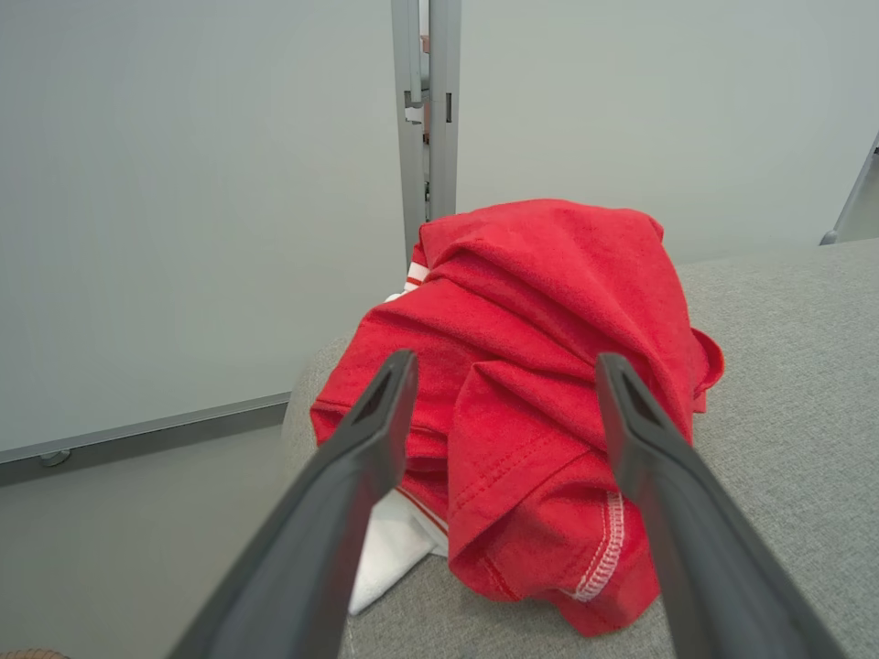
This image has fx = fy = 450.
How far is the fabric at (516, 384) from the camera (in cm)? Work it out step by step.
Physical size: about 18.0 cm
Edge pixels: (496, 599), (535, 200)
Apparent size = sqrt((535 - 496)^2 + (599 - 200)^2) = 401 px
Depth = focal length * physical size / apparent size = 450 * 18.0 / 401 = 20.2 cm
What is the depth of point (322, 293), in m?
0.65
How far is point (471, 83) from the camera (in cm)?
57.0
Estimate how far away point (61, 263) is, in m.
0.50
